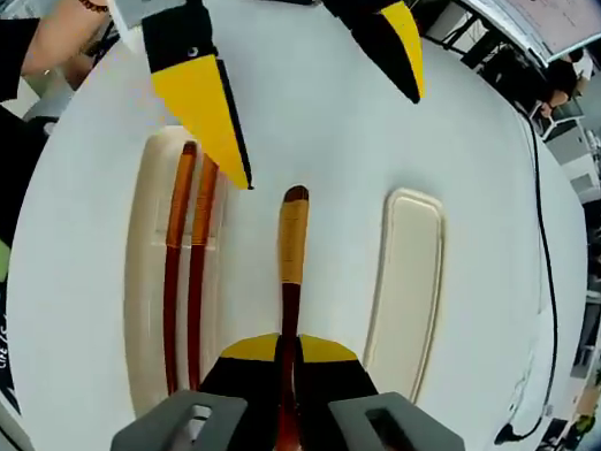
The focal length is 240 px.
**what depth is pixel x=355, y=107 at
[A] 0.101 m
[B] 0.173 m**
[B]

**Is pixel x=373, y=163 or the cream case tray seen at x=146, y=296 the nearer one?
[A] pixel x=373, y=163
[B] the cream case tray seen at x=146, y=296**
[B]

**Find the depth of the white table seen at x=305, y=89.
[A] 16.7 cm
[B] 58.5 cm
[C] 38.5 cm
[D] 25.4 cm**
[A]

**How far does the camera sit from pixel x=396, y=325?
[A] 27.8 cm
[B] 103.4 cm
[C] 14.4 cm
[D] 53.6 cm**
[C]

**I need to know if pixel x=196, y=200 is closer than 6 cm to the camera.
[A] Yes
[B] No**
[B]

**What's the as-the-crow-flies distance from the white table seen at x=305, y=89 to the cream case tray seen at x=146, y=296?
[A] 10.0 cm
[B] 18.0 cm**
[B]

